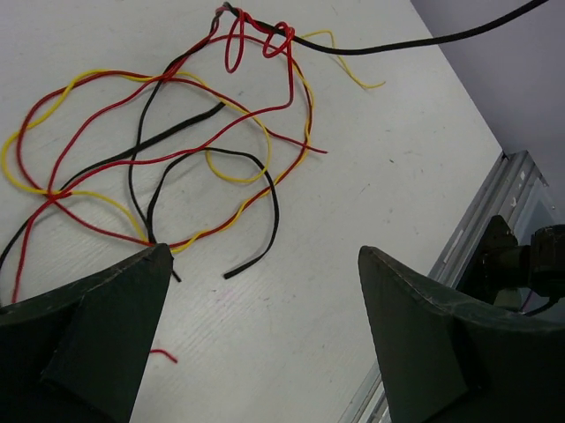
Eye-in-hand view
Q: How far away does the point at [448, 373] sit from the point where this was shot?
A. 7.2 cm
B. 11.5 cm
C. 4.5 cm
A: A
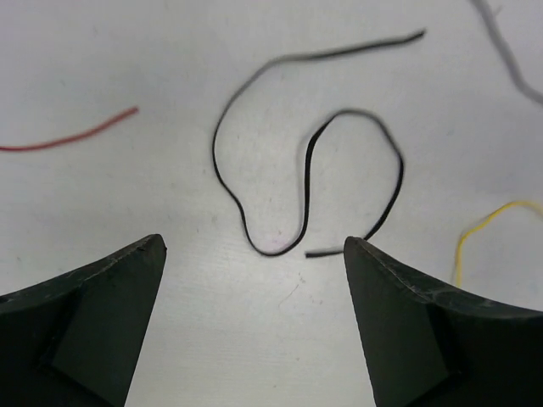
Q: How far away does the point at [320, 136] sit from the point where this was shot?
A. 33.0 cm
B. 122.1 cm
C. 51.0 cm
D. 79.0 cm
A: A
